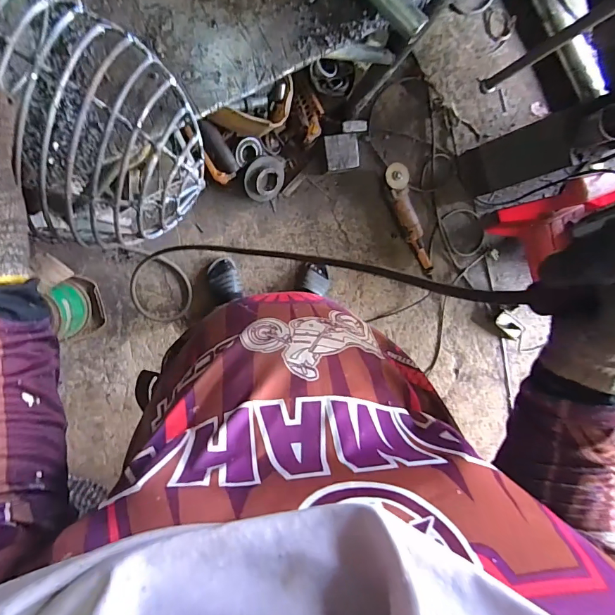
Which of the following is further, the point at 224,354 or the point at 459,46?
the point at 459,46

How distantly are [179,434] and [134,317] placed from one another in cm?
109.7

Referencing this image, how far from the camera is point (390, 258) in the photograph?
4.564 feet

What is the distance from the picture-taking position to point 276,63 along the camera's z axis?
40.1 centimetres

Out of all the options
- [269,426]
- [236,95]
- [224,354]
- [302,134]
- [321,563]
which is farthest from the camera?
[302,134]

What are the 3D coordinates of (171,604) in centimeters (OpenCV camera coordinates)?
(-5.3, 11.5, 14.9)

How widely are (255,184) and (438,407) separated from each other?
0.961 metres

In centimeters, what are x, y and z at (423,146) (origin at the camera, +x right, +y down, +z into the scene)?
(38.3, -53.4, 132.2)

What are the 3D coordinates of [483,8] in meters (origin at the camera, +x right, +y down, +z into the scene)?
(0.545, -0.934, 1.255)

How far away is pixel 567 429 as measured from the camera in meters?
0.334

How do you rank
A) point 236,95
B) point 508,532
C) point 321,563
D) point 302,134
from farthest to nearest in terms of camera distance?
point 302,134 > point 236,95 > point 508,532 > point 321,563

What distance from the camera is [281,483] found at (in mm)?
220

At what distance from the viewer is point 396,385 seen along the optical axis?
0.346 m

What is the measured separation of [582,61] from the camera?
1.239 metres

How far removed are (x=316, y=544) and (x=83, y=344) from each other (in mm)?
1315

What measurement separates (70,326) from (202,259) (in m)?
0.435

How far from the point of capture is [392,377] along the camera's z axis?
349 millimetres

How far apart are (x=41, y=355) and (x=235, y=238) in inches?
38.80

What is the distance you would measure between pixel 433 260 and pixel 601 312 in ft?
3.813

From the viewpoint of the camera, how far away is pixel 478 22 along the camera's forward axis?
126.5 cm

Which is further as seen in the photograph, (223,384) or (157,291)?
(157,291)

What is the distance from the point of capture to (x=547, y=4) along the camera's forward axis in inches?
48.23

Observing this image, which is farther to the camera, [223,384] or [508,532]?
[223,384]
